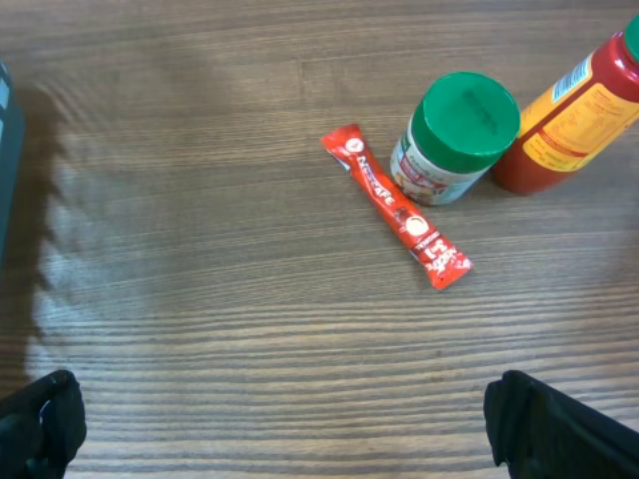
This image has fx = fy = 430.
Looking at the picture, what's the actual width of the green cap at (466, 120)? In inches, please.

In reality, the green cap at (466, 120) is 2.5 inches wide.

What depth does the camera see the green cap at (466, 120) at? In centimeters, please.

The green cap at (466, 120) appears at a camera distance of 28.1 centimeters.

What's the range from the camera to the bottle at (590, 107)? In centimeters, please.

The range from the camera to the bottle at (590, 107) is 26.9 centimeters.

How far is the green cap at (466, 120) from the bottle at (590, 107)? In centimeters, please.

As the crow flies, the green cap at (466, 120) to the bottle at (590, 107) is 7.5 centimeters.

